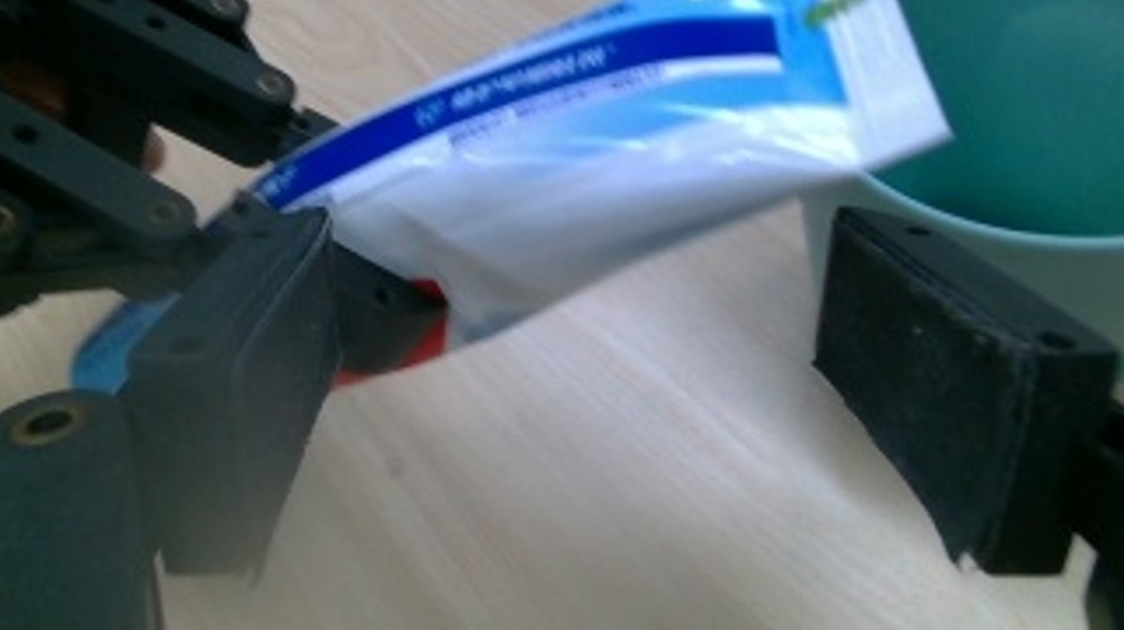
Measured side to side, is the packet near (730, 89) larger than 10 mm? Yes.
What size is the packet near (730, 89) along its longest edge? End to end, the packet near (730, 89) spans about 82 mm.
How far does the camera sit from the teal cup near (1080, 12)? Along the camera's viewing axis, the teal cup near (1080, 12) is 172 mm out.
